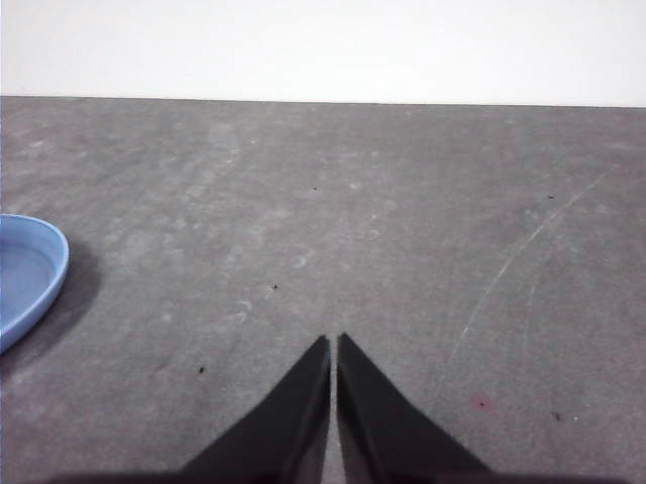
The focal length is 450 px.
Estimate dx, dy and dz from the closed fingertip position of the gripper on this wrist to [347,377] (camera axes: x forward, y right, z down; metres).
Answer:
(-0.027, 0.003, -0.001)

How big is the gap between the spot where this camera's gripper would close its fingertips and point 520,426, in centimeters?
16.4

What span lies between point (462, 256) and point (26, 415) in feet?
1.002

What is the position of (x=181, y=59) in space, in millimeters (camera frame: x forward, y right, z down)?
(693, -227, -274)

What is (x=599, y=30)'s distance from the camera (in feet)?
1.998

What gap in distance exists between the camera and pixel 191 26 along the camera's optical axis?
2.181 feet

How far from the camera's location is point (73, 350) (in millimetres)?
286

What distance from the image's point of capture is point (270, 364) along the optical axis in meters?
0.273

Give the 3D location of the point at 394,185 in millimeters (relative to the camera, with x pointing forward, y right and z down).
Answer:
(471, 65, -58)

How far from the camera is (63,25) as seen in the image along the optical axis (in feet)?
2.245

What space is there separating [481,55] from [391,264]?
1.420 feet

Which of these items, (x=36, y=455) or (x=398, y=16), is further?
(x=398, y=16)

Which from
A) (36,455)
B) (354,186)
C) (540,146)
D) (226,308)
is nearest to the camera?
(36,455)

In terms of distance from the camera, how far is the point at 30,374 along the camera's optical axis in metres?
0.270

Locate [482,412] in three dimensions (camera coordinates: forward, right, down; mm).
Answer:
(244, 81, 92)

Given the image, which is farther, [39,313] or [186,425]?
[39,313]

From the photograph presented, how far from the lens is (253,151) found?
0.551 m

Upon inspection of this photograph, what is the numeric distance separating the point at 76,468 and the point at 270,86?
1.941 feet

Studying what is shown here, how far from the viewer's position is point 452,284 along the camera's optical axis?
0.334 meters

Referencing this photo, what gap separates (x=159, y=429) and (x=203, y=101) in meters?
0.594

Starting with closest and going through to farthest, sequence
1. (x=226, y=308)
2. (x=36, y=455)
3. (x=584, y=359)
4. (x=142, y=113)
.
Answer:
1. (x=36, y=455)
2. (x=584, y=359)
3. (x=226, y=308)
4. (x=142, y=113)

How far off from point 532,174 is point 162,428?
1.389 ft

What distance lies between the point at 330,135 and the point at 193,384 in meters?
0.405

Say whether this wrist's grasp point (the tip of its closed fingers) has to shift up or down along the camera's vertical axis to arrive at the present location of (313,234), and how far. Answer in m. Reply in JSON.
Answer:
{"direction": "up", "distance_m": 0.035}

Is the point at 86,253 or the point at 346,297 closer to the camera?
the point at 346,297

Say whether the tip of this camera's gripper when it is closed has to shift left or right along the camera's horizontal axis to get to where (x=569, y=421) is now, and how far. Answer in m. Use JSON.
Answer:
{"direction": "right", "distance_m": 0.123}

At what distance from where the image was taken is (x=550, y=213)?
16.46 inches
